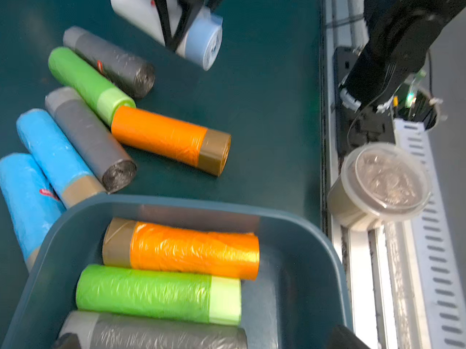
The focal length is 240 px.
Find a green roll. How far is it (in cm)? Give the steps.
Position in the image: (157, 294)
Endpoints: (77, 287), (240, 302)
Apparent span = √((240 - 77)² + (302 - 287)²) = 164 px
Physical span ≈ 14.7 cm
Distance = focal length × physical span / apparent span = 240 × 14.7 / 164 = 21.5 cm
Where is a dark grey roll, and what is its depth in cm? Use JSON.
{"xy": [123, 68], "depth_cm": 33.8}
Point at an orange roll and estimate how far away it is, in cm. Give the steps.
Position in the image: (145, 246)
Endpoints: (104, 240), (259, 258)
Apparent span = √((259 - 104)² + (258 - 240)²) = 156 px
Physical span ≈ 14.7 cm
Distance = focal length × physical span / apparent span = 240 × 14.7 / 156 = 22.6 cm
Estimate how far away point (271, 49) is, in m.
0.406
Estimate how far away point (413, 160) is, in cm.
24.4
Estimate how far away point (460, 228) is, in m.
0.282
